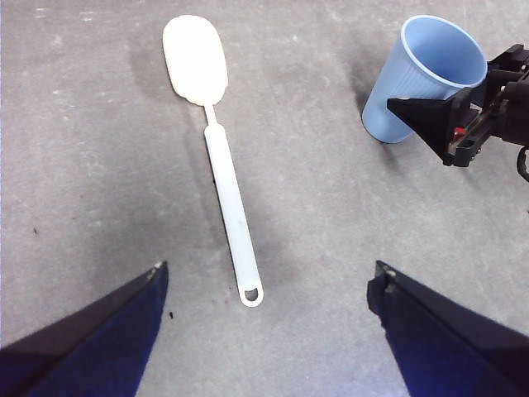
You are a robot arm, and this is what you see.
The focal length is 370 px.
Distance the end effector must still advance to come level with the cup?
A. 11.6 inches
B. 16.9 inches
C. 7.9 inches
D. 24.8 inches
A
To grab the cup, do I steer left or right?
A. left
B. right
B
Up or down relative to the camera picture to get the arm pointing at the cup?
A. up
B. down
A
